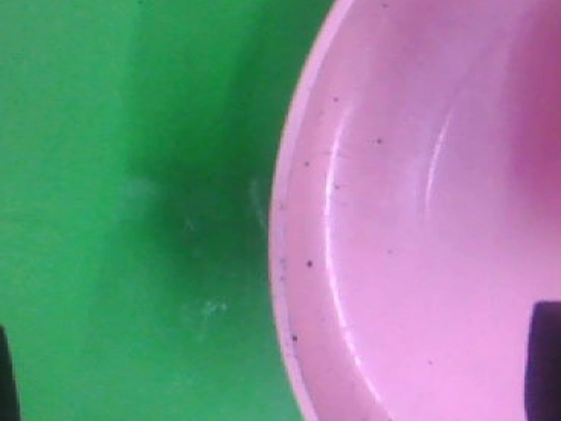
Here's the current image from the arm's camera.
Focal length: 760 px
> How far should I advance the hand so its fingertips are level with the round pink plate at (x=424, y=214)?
6.8 centimetres forward.
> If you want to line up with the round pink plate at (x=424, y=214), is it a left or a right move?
My answer: right.
